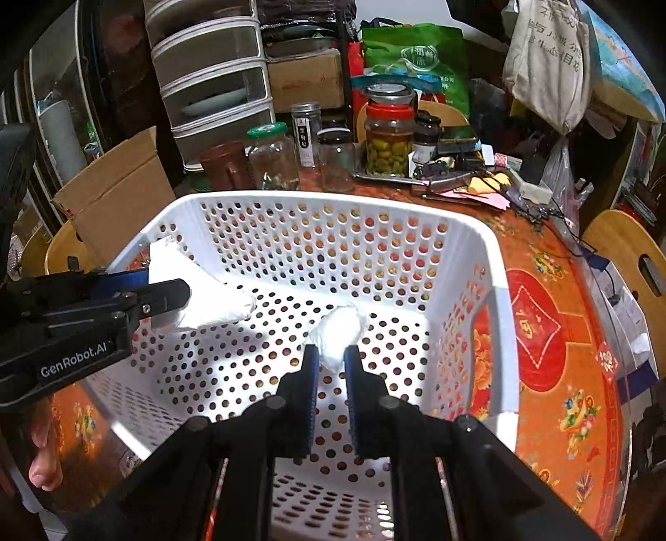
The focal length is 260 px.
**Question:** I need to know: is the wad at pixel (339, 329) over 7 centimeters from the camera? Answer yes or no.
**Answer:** Yes

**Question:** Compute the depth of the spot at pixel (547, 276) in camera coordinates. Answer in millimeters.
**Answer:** Approximately 277 millimeters

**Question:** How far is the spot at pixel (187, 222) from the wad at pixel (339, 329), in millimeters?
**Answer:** Approximately 223 millimeters

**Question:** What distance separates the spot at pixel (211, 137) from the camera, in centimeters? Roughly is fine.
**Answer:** Approximately 41 centimeters

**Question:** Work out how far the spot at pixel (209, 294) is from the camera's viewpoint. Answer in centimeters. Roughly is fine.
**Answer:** Approximately 15 centimeters

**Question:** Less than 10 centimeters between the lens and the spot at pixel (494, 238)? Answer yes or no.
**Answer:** No

